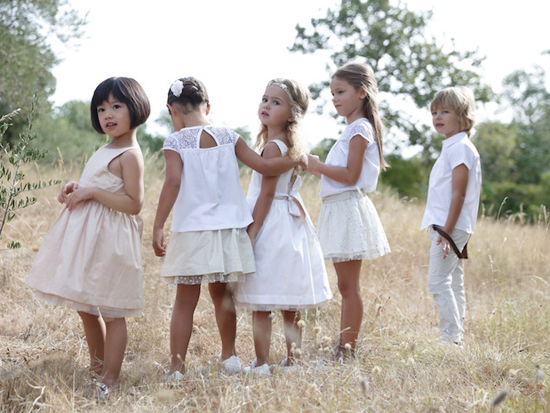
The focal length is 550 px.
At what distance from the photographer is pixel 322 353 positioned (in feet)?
11.5

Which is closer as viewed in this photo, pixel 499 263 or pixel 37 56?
pixel 499 263

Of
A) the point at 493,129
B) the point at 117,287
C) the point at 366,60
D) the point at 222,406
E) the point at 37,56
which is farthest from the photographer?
the point at 493,129

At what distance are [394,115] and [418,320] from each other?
44.3 feet

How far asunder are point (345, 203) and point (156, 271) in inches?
96.6

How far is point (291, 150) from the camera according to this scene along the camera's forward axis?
3.12m

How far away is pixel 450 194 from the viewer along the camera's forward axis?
369 centimetres

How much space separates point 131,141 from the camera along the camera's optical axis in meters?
3.06

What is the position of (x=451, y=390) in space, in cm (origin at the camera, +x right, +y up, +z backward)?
(89, -93, -276)

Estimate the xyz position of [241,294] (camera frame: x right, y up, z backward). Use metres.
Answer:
(-0.19, -0.50, -3.11)

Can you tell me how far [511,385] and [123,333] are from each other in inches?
82.0

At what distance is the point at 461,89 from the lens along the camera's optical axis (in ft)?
12.3

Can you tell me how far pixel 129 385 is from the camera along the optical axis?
2957 mm

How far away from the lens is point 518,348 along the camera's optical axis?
342 cm

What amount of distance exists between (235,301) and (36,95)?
1550 mm

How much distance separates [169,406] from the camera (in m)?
2.61

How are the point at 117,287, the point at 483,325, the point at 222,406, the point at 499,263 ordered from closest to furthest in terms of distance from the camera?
the point at 222,406
the point at 117,287
the point at 483,325
the point at 499,263

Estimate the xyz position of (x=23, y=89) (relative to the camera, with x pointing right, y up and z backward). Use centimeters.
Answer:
(-430, 200, -945)

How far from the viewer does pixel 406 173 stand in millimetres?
18271

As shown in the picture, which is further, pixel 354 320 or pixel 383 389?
pixel 354 320

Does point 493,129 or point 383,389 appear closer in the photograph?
point 383,389

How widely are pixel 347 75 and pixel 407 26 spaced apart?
15.9 meters

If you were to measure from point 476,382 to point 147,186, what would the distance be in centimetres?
509
